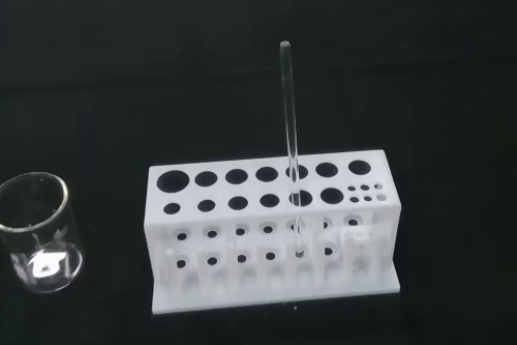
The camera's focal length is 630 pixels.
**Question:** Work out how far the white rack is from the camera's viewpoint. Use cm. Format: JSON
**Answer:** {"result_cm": 55.3}

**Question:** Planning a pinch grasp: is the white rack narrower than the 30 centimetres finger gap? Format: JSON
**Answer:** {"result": true}

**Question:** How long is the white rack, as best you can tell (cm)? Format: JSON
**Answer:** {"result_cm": 22.6}

